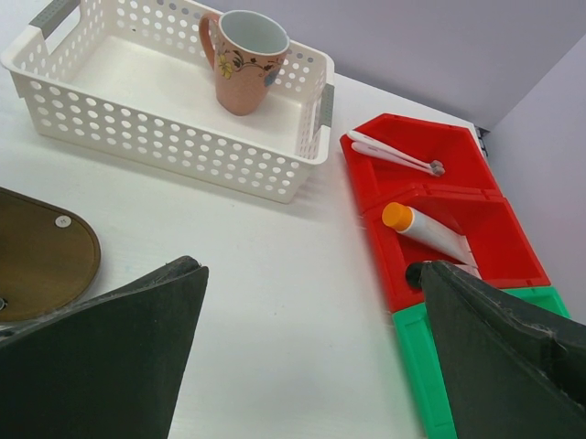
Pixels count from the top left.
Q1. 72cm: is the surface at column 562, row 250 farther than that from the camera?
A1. No

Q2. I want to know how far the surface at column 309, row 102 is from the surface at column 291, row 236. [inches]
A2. 8in

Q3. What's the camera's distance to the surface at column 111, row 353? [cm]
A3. 8cm

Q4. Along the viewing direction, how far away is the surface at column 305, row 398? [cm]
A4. 34cm

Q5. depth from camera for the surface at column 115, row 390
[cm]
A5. 9cm

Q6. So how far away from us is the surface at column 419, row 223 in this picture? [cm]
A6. 42cm

